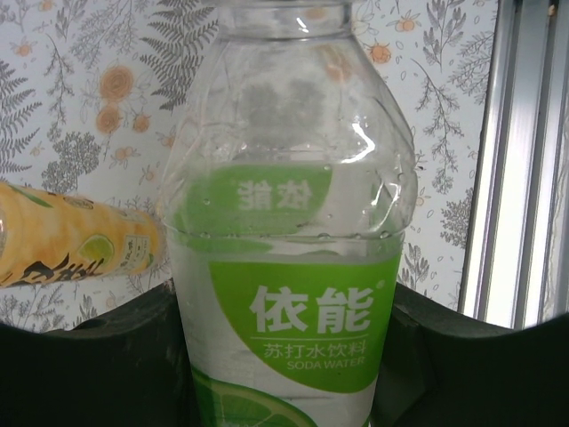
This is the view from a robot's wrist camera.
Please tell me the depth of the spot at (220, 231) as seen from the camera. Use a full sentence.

The depth at the spot at (220, 231) is 73 millimeters.

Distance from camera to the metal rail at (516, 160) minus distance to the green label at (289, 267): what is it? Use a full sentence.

The distance from the camera to the metal rail at (516, 160) exceeds that to the green label at (289, 267) by 232 millimeters.

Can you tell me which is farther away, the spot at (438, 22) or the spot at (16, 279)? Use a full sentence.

Between the spot at (438, 22) and the spot at (16, 279), the object deeper in the scene is the spot at (438, 22).

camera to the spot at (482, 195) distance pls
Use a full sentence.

From where the picture was taken, the spot at (482, 195) is about 304 millimeters away.

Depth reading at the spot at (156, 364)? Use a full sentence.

The distance from the camera to the spot at (156, 364) is 71 millimeters.

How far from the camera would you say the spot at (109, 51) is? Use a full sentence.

The distance from the camera to the spot at (109, 51) is 381 millimeters.

